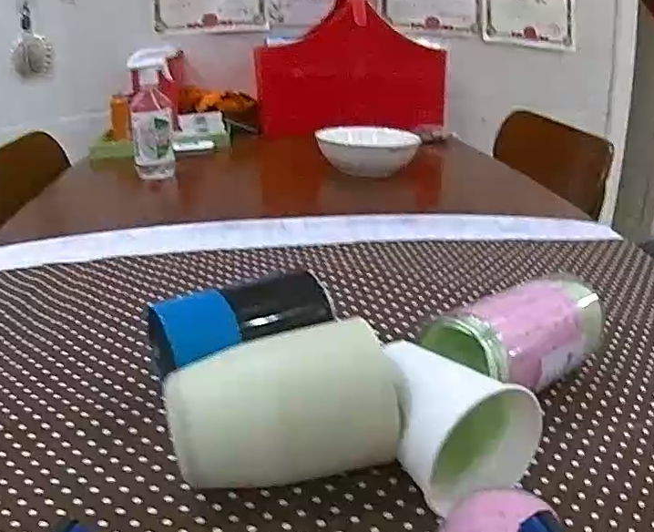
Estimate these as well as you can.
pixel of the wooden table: (290, 188)
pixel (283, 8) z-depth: 50.4 inches
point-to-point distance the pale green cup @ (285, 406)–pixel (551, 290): 8.0 inches
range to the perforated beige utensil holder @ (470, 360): not visible
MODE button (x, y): not visible
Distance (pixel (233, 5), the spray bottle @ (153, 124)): 22.8 inches
